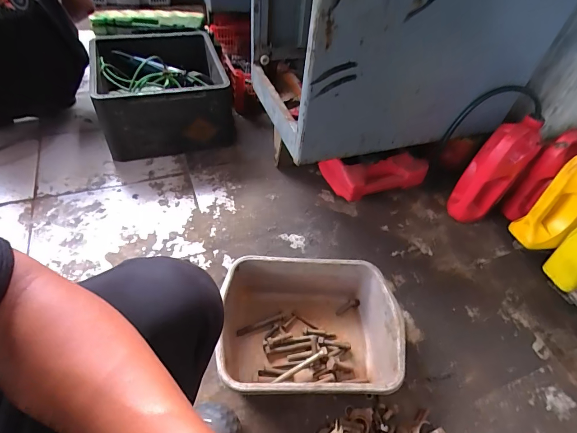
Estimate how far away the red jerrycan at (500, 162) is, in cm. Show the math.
Opposite edges: (536, 118), (454, 219)
Actual size ≈ 34.0 cm
Size in the image = √((536 − 454)² + (219 − 118)²) = 130 px
Focal length ≈ 350 px
Depth = focal length × actual size / size in the image = 350 × 34.0 / 130 = 91.5 cm
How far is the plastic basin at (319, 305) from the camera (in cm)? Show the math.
Opposite edges: (215, 346), (406, 345)
Actual size ≈ 38.8 cm
Size in the image = √((406 − 215)² + (346 − 345)²) = 191 px
Depth = focal length × actual size / size in the image = 350 × 38.8 / 191 = 71.1 cm
